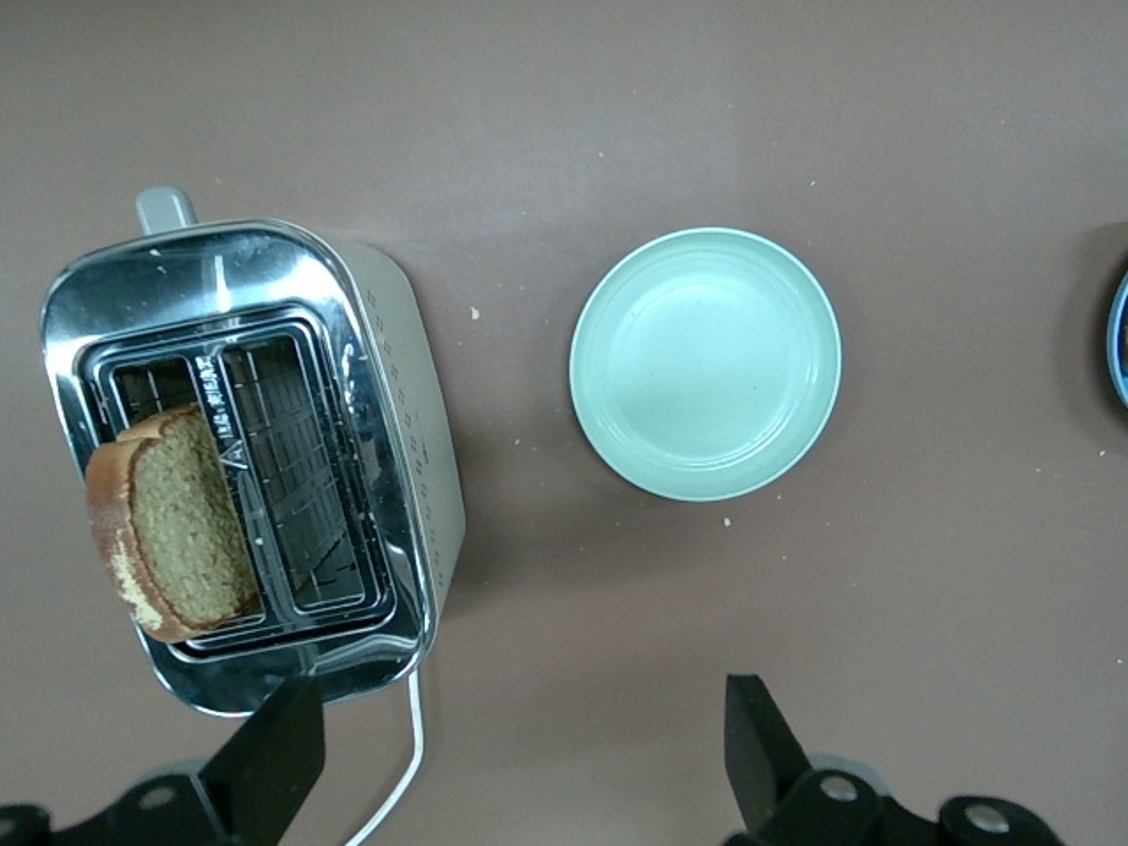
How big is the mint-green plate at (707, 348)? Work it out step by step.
True span ≈ 19.9 cm
Edge pixels: (705, 230), (705, 499)
Span in pixels = 499 - 230 = 269 px
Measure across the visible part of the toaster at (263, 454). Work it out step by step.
True span ≈ 24.4 cm
Edge pixels: (202, 226), (330, 701)
Span in pixels = √((330 - 202)² + (701 - 226)²) = 492 px
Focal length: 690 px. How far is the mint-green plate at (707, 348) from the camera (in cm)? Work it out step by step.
Distance = focal length · true span / span in pixels = 690 · 19.9 / 269 = 51.0 cm
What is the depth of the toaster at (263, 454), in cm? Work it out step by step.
Distance = focal length · true span / span in pixels = 690 · 24.4 / 492 = 34.2 cm
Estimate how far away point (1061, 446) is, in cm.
54.8
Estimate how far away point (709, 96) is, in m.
0.482
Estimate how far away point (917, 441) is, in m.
0.541
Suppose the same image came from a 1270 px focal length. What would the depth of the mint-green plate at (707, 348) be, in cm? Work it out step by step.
Distance = focal length · true span / span in pixels = 1270 · 19.9 / 269 = 94.0 cm
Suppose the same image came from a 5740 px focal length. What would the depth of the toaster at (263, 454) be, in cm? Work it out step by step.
Distance = focal length · true span / span in pixels = 5740 · 24.4 / 492 = 284.7 cm
